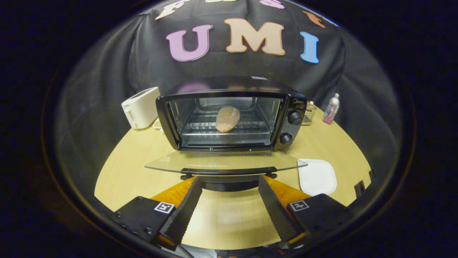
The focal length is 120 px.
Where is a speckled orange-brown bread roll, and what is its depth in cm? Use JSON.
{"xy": [227, 118], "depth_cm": 26.9}
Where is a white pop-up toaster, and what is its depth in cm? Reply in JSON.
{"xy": [141, 107], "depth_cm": 36.7}
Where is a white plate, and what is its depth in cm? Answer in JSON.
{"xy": [316, 176], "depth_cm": 23.2}
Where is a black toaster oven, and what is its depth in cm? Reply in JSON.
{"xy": [286, 118], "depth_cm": 24.0}
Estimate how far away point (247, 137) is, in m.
0.31
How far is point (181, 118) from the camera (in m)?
0.28
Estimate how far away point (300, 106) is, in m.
0.22
